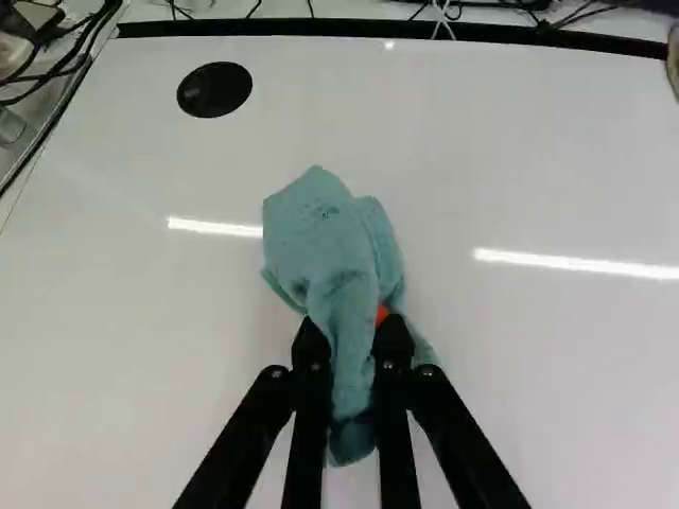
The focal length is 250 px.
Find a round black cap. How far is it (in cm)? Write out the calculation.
Pixel: (214, 89)
Opposite edges: (177, 90), (251, 90)
Size in the image = 251 - 177 = 74 px
Actual size: about 8.7 cm
Distance from the camera = focal length * actual size / size in the image = 250 * 8.7 / 74 = 29.4 cm
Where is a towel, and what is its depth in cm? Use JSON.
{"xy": [324, 239], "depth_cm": 14.1}
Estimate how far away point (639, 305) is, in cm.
19.6
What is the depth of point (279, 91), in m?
0.279
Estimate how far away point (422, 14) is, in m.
0.304
